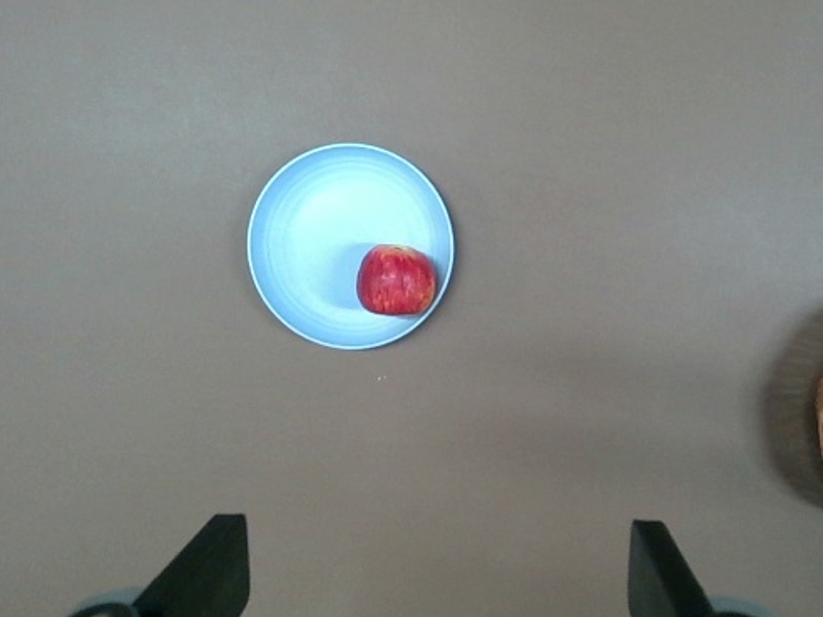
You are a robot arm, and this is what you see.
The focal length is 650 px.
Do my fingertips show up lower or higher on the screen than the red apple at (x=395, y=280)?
Lower.
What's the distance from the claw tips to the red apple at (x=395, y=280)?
0.439 metres.
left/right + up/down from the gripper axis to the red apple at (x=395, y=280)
Left by 0.067 metres; up by 0.055 metres.
